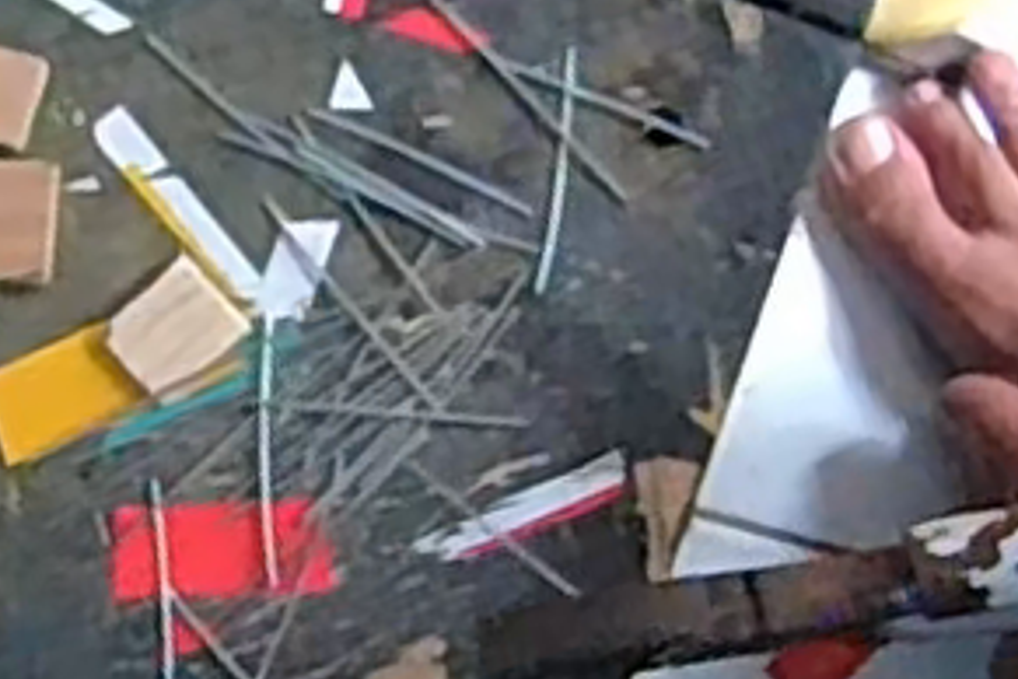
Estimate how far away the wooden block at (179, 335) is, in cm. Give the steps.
Opposite edges: (126, 375), (221, 289)
Physical size ≈ 2.5 cm
Apparent size = √((221 - 126)² + (375 - 289)²) = 128 px
Focal length ≈ 1970 px
Distance = focal length × physical size / apparent size = 1970 × 2.5 / 128 = 38.5 cm
